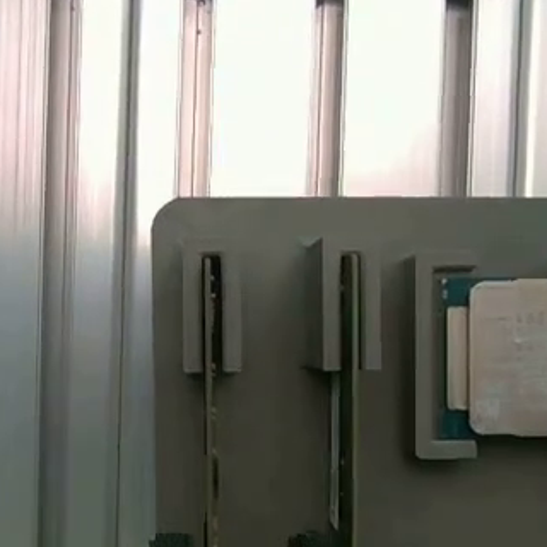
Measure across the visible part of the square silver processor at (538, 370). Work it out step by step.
True size ~ 4.4 cm
Edges: (538, 279), (538, 436)
Size in pixels = 436 - 279 = 157 px
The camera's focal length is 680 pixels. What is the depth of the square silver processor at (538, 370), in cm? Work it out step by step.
Distance from the camera = focal length * true size / size in pixels = 680 * 4.4 / 157 = 19.1 cm
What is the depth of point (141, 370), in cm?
20.4
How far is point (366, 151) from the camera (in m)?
0.20
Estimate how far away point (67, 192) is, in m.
0.20
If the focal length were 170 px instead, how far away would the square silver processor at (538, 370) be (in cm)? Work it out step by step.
Distance from the camera = focal length * true size / size in pixels = 170 * 4.4 / 157 = 4.8 cm
